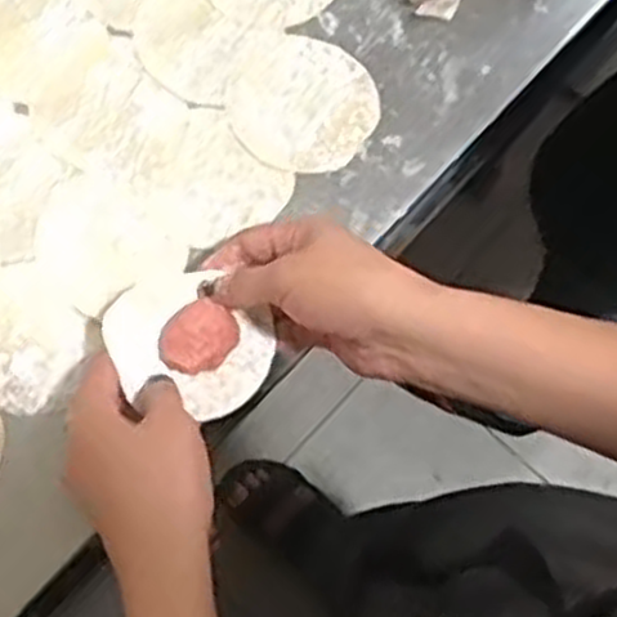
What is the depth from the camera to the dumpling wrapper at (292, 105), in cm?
56.6
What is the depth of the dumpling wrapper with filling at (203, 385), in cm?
49.2
